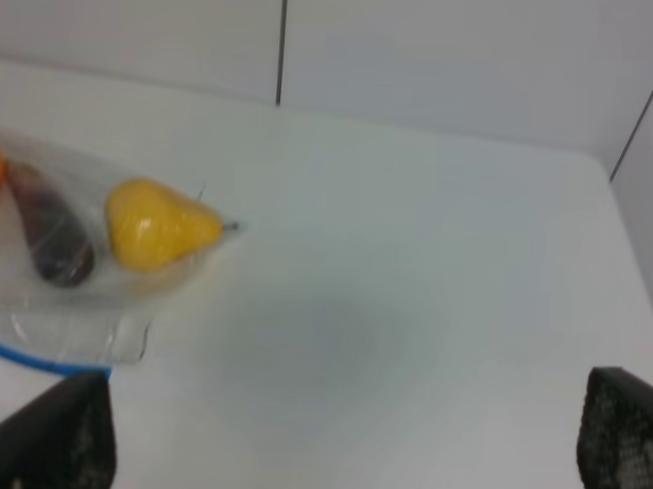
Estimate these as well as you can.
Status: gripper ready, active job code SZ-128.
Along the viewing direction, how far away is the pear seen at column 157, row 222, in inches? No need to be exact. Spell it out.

twenty inches

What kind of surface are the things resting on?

They are resting on a plain, pale surface.

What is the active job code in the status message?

The active job code is SZ-128.

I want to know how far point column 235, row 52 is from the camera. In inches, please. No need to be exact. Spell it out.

twenty-eight inches

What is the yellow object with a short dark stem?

It looks like a pear, possibly a toy one.

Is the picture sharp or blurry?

The picture is somewhat blurry, with soft edges on the objects.

